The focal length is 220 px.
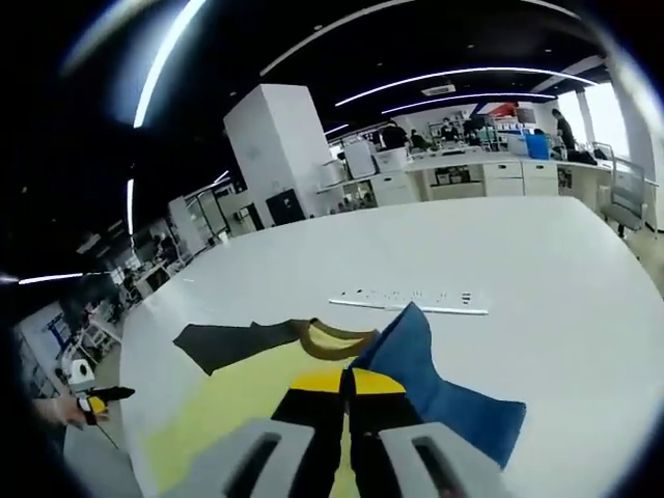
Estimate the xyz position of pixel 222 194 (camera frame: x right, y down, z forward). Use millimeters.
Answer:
(-3172, -1852, 4915)

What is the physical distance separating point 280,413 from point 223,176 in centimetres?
619.9

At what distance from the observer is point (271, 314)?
0.44 meters

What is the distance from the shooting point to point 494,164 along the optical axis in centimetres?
145.9

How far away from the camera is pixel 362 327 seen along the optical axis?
331mm

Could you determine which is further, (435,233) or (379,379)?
(435,233)

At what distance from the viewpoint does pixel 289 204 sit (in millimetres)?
2562

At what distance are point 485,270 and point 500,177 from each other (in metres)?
1.80

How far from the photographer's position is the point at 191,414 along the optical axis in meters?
0.23

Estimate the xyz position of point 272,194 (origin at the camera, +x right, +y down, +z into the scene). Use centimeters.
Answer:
(-97.3, -96.6, 278.6)

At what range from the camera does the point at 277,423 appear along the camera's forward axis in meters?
0.05

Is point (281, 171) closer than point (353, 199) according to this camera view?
Yes

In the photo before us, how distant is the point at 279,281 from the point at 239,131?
3067mm

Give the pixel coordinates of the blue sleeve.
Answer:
(410, 353)

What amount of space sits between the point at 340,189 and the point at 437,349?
2863 mm

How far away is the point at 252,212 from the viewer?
3.38m

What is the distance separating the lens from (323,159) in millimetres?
2892

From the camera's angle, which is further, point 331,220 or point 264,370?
point 331,220
